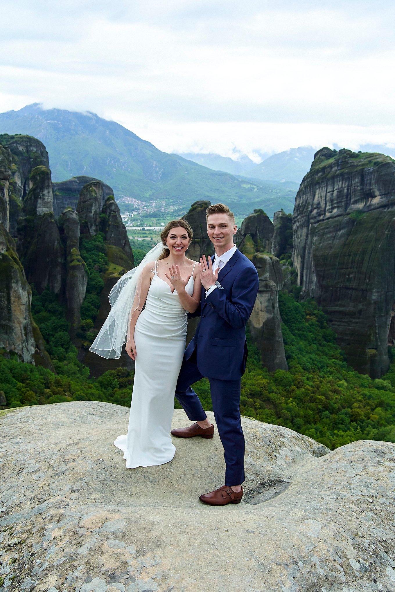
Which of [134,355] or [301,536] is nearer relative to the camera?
[301,536]

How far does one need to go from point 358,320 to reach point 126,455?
33.3m

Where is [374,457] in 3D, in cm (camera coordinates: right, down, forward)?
(191, 175, 446)

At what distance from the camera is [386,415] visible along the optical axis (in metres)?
20.2

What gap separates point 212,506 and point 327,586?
1576 mm

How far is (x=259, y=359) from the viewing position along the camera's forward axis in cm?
2703

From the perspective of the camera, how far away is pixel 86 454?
4.53m

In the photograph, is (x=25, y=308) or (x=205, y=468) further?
(x=25, y=308)

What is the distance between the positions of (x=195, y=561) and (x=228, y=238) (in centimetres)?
274

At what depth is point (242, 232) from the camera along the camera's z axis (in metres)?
31.8

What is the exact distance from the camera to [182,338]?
181 inches

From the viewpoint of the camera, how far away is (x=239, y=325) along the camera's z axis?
3.85 metres

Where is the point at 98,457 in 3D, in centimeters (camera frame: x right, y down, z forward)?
(-108, 176, 449)

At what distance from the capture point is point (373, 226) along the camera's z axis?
1336 inches

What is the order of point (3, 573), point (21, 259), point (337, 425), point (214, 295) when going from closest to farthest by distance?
1. point (3, 573)
2. point (214, 295)
3. point (337, 425)
4. point (21, 259)

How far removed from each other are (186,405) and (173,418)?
178 centimetres

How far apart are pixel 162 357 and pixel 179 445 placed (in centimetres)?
125

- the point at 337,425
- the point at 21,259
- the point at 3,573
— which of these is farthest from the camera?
the point at 21,259

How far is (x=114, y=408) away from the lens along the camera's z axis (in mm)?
8273

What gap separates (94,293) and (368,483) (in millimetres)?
25460

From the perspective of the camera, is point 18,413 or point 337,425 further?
point 337,425

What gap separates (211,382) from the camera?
417 cm

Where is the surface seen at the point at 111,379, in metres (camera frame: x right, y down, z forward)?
(-4.65, 4.48, 22.19)
